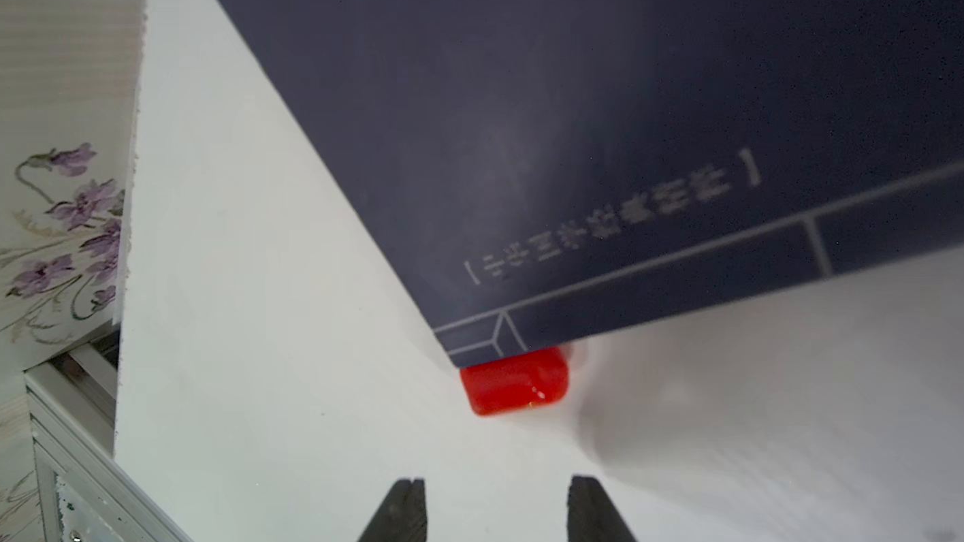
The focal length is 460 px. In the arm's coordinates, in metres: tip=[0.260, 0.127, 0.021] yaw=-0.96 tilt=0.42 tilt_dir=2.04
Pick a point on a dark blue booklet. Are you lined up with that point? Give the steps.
Dark blue booklet: at (662, 77)
Where the gripper would land: (525, 442)
Error right in the picture ≈ 0.022 m
Error up in the picture ≈ 0.079 m
Picture right, in the arm's axes = (cos(yaw), sin(yaw)) = (cos(-0.96), sin(-0.96)) = (0.574, -0.819)
Picture up, in the arm's axes = (-sin(yaw), cos(yaw)) = (0.819, 0.574)
Move = error right · picture right + error up · picture up = 0.022 · (0.574, -0.819) + 0.079 · (0.819, 0.574) = (0.077, 0.027) m
Goal = tip + move = (0.260, 0.127) + (0.077, 0.027) = (0.337, 0.154) m
Length of the move = √(0.077² + 0.027²) = 0.082 m
Lined up (within 0.02 m)? 0.082 ≥ 0.02, so no
